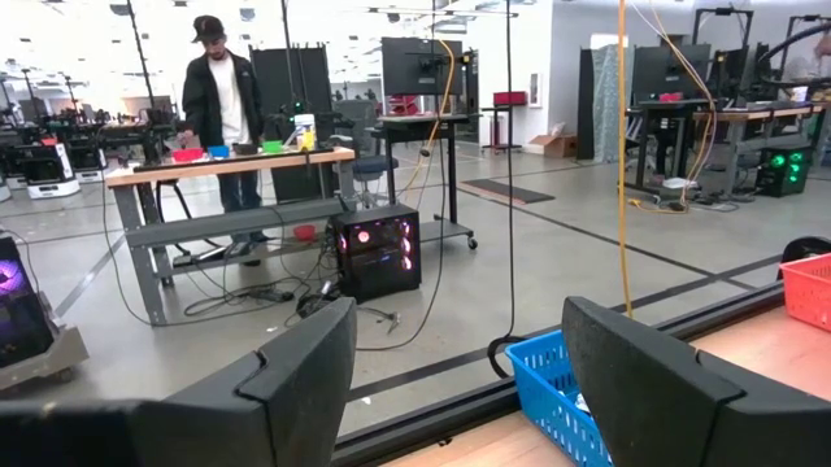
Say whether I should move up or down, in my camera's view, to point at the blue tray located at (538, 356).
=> Down
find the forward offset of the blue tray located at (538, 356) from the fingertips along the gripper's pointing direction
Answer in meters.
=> 0.189 m
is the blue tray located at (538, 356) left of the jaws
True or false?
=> False
